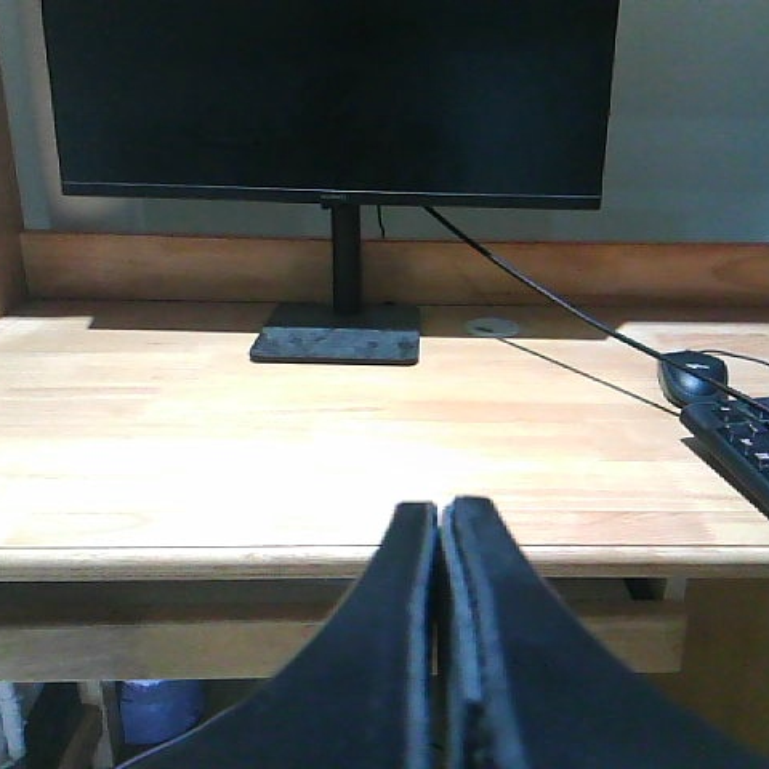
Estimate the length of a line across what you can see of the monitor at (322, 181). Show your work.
Real span ≈ 53.6 cm
Edge pixels: (61, 181), (601, 181)
Apparent span = 601 − 61 = 540 px
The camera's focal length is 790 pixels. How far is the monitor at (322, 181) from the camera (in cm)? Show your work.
Depth = focal length × real span ÷ apparent span = 790 × 53.6 ÷ 540 = 78.4 cm
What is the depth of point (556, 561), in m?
0.52
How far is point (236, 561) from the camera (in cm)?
51.3
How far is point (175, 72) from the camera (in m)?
0.76
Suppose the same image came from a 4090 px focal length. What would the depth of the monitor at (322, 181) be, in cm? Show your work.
Depth = focal length × real span ÷ apparent span = 4090 × 53.6 ÷ 540 = 406.0 cm
